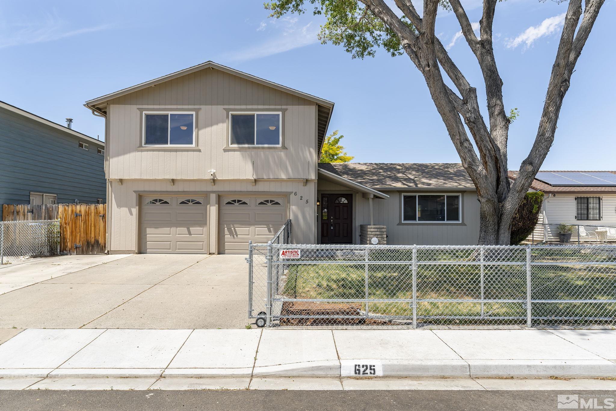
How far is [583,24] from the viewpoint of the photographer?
29.5ft

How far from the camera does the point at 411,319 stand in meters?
6.12

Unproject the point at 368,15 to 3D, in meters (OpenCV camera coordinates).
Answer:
(2.41, -7.54, 14.40)

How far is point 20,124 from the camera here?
15016 mm

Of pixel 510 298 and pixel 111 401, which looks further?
pixel 510 298

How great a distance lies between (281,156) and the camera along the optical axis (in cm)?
1303

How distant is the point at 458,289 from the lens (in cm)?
800

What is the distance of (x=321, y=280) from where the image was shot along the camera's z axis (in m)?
8.94

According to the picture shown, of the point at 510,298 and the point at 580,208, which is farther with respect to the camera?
the point at 580,208

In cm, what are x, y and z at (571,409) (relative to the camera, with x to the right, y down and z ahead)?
(273, 211, 376)

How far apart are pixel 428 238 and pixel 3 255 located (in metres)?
15.0

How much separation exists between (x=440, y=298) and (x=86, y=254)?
12276 millimetres

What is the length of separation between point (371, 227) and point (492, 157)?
5.24m

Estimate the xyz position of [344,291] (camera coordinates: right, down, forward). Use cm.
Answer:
(79, 187, 788)

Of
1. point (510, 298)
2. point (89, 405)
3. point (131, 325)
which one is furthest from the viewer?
point (510, 298)

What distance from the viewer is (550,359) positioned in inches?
186

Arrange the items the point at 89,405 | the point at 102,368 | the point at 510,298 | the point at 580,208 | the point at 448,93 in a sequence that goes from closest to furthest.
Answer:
the point at 89,405 < the point at 102,368 < the point at 510,298 < the point at 448,93 < the point at 580,208

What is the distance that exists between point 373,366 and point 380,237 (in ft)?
30.1

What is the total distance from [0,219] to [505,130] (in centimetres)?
1802

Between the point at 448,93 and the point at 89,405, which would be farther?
the point at 448,93

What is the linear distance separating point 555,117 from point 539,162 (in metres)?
1.19

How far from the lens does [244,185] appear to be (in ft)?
43.2

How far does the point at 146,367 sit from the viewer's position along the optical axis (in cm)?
453
